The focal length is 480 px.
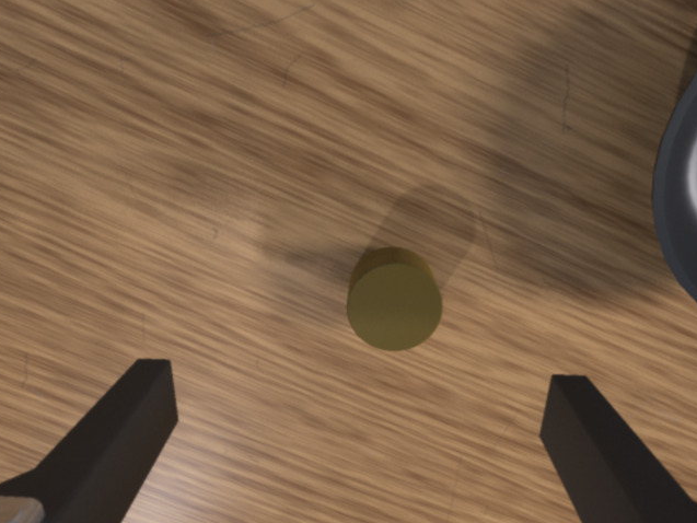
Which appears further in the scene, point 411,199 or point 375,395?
point 375,395

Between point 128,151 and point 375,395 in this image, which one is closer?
point 128,151

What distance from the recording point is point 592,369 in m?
0.188

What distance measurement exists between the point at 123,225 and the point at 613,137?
0.177 meters

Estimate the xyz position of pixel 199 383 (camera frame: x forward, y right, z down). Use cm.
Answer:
(19.7, -6.2, 5.1)

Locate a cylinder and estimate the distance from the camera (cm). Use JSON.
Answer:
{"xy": [393, 300], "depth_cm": 16.1}

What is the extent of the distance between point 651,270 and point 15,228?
238 millimetres

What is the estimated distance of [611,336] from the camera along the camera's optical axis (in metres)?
0.184

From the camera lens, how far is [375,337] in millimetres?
165

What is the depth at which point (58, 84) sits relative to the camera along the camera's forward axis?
0.164 m

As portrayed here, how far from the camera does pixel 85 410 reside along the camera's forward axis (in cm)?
20.4

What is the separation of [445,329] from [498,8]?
11.2cm

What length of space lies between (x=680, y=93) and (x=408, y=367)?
0.133 meters

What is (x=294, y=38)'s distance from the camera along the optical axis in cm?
15.7

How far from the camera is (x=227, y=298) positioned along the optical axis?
0.185 meters

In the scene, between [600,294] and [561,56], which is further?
[600,294]

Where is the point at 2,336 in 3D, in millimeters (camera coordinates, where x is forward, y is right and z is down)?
(194, -143, 31)

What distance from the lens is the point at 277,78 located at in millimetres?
161
